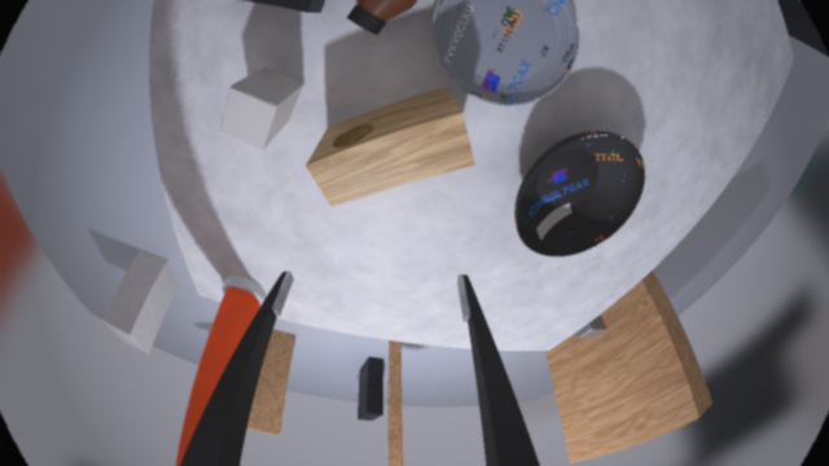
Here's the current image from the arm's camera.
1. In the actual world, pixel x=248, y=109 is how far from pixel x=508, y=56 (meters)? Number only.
0.229
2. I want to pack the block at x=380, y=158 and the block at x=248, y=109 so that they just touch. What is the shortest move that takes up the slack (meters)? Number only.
0.041
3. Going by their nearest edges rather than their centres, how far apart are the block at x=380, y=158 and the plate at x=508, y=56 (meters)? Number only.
0.008
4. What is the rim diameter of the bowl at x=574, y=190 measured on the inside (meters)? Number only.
0.174
